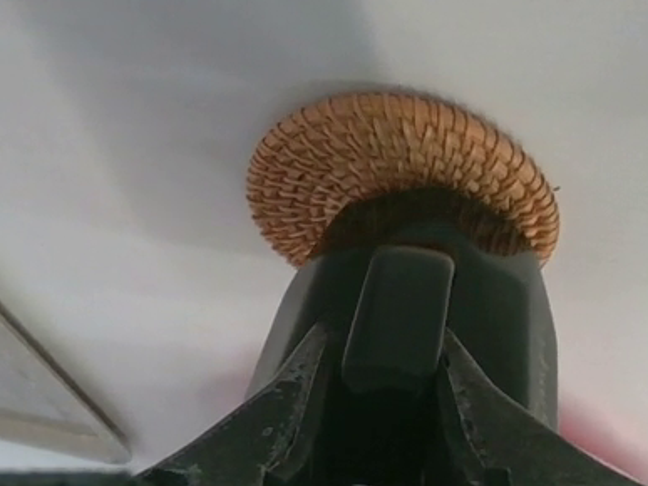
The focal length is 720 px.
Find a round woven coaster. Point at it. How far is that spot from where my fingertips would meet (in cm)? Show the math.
Where the fingertips would meet: pixel (383, 335), depth ≈ 14.9 cm
Round woven coaster: pixel (367, 144), depth ≈ 20.2 cm
Forward = object depth - fingertip depth = 20.2 - 14.9 = 5.3 cm
Right of the fingertips ≈ -0.5 cm
Down from the fingertips ≈ -4.7 cm
Total distance = √(forward² + right² + down²) = √(5.3² + (-0.5)² + (-4.7)²) = 7.1 cm
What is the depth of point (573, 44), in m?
0.17
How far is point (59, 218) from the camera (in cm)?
28.6
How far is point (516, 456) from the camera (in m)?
0.08
